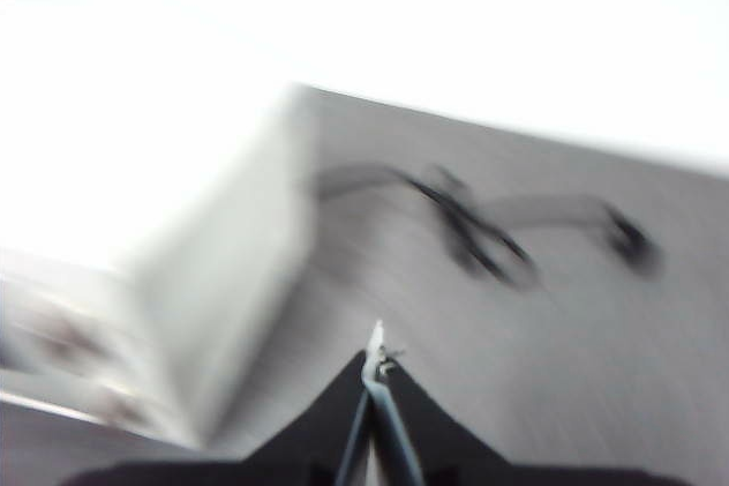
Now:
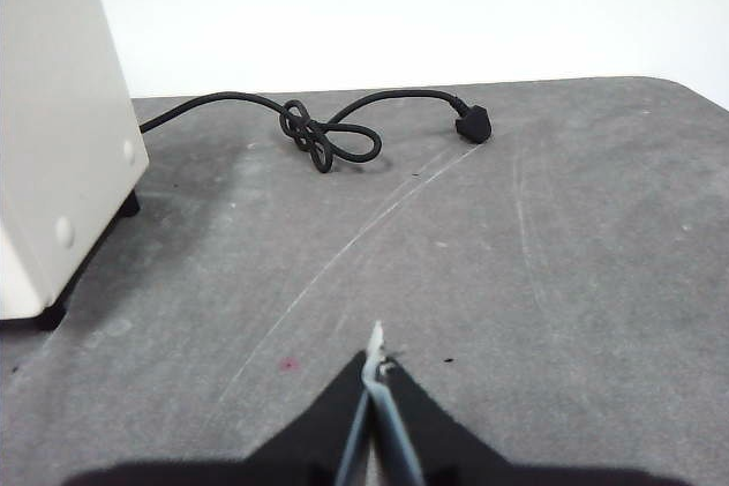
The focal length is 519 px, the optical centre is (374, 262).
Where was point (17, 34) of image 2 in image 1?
[227, 231]
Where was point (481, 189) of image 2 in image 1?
[624, 356]
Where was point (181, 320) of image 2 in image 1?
hidden
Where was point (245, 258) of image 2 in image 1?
hidden
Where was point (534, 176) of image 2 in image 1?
[688, 352]
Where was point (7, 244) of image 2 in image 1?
[189, 415]
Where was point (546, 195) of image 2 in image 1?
[692, 391]
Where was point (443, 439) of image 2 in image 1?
on the gripper
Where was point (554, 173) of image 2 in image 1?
[710, 356]
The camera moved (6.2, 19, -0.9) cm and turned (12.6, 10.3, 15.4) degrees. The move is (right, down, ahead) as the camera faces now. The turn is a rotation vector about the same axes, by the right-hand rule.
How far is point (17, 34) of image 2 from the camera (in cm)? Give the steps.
In image 1: (227, 231)
Lens distortion: small
Without the rotation = (227, 231) rotated by (-12.6, -10.3, -15.4) degrees = (129, 404)
Shift in y = 404 − 34 = 370 px
Pixels from centre = 404 − 262 = 142 px
Depth = (focal length × move down − pixels from centre × move ahead) / shift = (519 × 19 − 142 × (-0.9)) / 370 = (9861 − (-127.8)) / 370 = 9988.8 / 370 = 27.0 cm
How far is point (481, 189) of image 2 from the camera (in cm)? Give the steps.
In image 1: (624, 356)
Lens distortion: small
Without the rotation = (624, 356) rotated by (-12.6, -10.3, -15.4) degrees = (557, 410)
Shift in y = 410 − 189 = 221 px
Pixels from centre = 410 − 262 = 148 px
Depth = (focal length × move down − pixels from centre × move ahead) / shift = (519 × 19 − 148 × (-0.9)) / 221 = (9861 − (-133.2)) / 221 = 9994.2 / 221 = 45.2 cm
